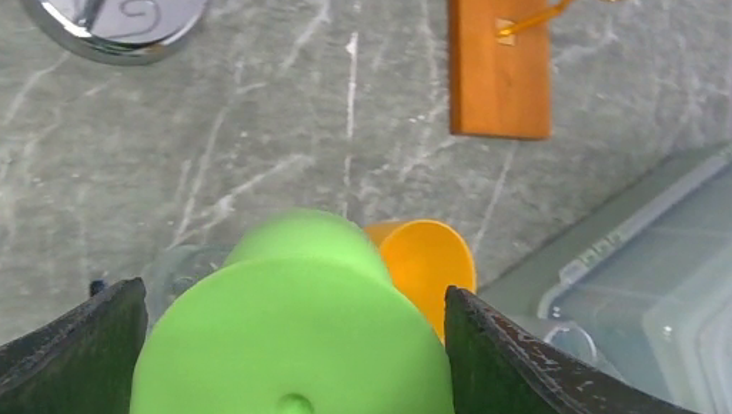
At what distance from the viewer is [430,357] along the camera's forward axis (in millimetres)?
134

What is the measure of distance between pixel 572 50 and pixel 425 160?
250mm

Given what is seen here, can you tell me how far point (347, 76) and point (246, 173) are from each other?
135mm

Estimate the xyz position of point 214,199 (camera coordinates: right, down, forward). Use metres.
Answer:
(-0.124, -0.006, 0.497)

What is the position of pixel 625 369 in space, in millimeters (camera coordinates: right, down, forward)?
(207, 130, 503)

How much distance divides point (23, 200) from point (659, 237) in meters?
0.54

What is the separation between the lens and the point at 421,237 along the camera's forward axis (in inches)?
16.77

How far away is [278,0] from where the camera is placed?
53.3cm

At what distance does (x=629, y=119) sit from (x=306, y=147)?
0.44 meters

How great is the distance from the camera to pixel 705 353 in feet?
1.53

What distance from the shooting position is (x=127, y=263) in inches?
18.05

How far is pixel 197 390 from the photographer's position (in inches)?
5.06

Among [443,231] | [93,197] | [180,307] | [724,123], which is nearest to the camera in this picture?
[180,307]

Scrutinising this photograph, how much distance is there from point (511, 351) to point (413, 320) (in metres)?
0.03

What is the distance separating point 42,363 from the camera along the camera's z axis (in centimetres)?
9.0

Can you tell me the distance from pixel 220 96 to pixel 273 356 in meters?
0.40

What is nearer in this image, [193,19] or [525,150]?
[193,19]

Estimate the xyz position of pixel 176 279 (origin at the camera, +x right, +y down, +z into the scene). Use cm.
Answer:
(-14.8, 5.6, 47.0)

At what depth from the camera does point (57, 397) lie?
0.09 m

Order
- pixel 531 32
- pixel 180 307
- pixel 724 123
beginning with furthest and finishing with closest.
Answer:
pixel 724 123
pixel 531 32
pixel 180 307

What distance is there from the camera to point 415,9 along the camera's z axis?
1.997ft

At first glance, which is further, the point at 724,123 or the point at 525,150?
the point at 724,123

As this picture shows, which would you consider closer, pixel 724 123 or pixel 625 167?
pixel 625 167
